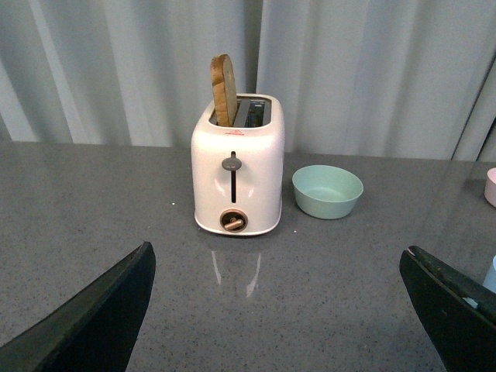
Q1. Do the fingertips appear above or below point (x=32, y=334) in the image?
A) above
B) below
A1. A

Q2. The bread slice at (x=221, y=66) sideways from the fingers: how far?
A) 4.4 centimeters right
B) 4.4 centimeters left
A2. B

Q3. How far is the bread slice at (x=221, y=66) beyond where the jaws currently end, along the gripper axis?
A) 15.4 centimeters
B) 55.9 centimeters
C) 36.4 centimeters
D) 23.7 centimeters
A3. C

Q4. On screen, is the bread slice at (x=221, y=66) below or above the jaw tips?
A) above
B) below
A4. A

